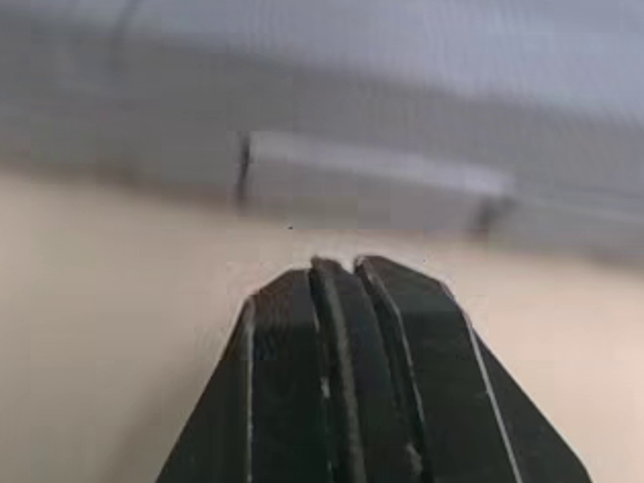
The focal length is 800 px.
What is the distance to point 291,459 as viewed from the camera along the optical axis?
62 millimetres

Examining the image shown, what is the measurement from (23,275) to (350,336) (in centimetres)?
6.3

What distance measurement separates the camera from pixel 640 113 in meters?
0.10

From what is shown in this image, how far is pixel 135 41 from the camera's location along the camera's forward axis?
9.8 cm

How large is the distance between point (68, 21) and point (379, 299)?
5.3 centimetres

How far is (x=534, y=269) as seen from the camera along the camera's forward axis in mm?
133

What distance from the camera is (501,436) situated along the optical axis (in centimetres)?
6.5

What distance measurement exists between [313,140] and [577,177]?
1.47 inches

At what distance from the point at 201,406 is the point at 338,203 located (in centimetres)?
6.0

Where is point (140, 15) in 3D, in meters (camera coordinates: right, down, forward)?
(-0.022, -0.028, 0.097)

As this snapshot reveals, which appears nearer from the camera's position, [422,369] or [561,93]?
[422,369]

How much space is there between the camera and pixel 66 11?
0.10 m

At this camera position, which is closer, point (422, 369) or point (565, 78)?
point (422, 369)

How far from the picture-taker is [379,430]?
64 millimetres

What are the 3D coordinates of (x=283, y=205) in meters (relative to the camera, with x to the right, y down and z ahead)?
(-0.006, -0.006, 0.126)

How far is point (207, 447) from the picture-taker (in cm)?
6.4

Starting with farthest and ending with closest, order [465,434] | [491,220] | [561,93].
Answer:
[491,220] → [561,93] → [465,434]

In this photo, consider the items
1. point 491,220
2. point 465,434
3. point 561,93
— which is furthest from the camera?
point 491,220

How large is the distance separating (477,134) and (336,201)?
26 millimetres

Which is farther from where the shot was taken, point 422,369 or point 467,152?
point 467,152

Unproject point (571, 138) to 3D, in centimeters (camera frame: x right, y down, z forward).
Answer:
(3.3, -1.4, 10.6)

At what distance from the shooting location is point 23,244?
4.63 inches
